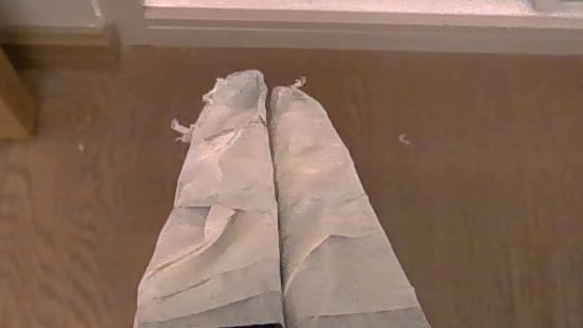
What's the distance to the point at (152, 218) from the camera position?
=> The camera is 73.5 cm from the point at (152, 218).
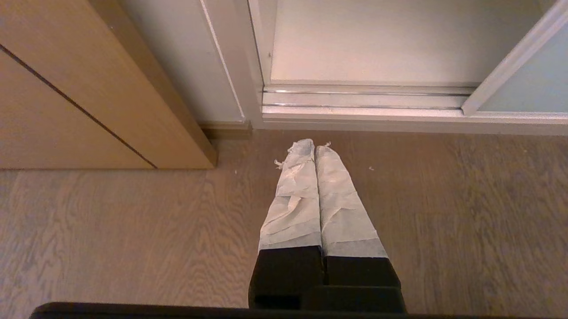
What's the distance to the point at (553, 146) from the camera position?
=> The camera is 77.5 cm from the point at (553, 146).
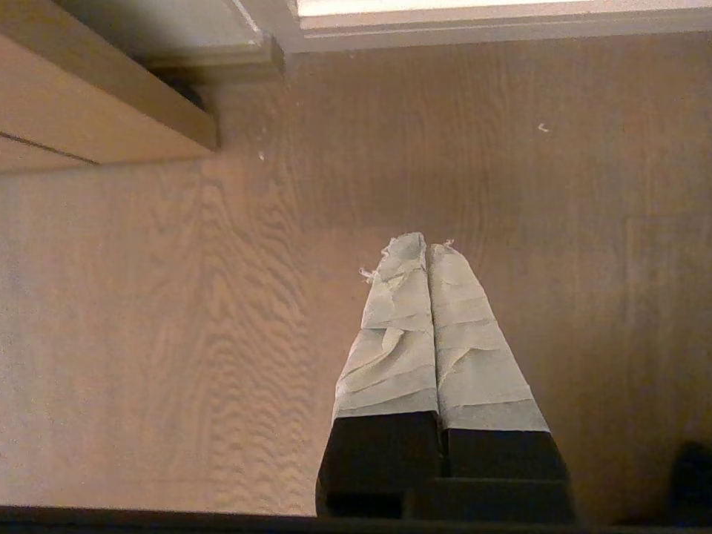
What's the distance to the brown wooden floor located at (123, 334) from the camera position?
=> The camera is 66.1 cm from the brown wooden floor located at (123, 334).
